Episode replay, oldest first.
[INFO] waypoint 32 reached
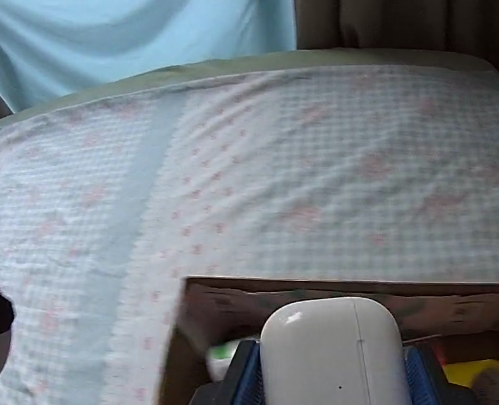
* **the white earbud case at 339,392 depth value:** 0.093m
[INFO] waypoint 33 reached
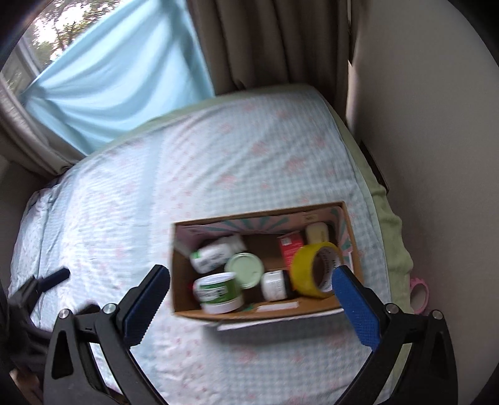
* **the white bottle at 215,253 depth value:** 0.356m
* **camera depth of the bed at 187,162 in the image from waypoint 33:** 0.534m
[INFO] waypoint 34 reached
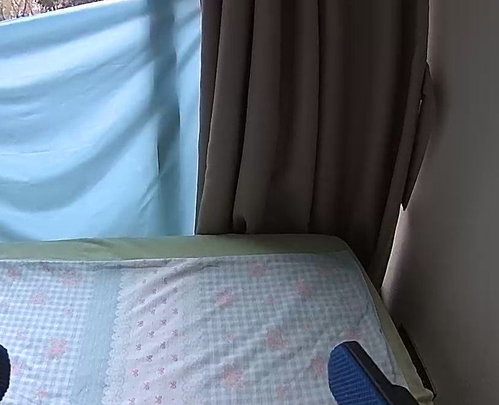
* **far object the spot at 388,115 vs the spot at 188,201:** the spot at 188,201
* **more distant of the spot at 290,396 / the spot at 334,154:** the spot at 334,154
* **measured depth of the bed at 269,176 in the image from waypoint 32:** 0.538m
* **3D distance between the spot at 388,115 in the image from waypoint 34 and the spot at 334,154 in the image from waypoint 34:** 0.183m
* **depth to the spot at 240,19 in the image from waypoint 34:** 0.754m
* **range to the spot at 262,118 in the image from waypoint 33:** 0.541m
